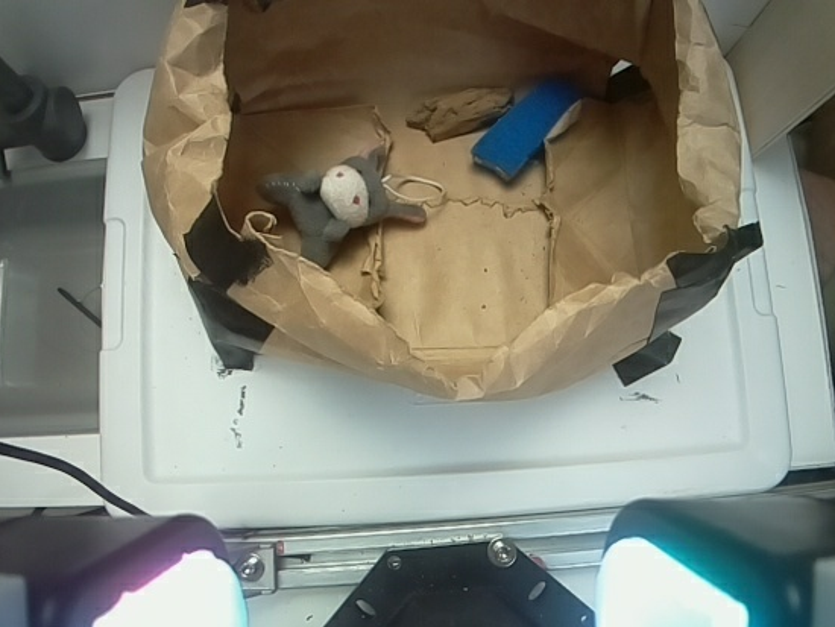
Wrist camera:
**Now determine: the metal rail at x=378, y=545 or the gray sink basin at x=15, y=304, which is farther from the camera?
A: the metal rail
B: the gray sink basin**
B: the gray sink basin

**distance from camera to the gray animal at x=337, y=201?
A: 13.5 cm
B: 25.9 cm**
B: 25.9 cm

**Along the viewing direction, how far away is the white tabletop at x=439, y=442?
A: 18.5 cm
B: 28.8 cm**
B: 28.8 cm

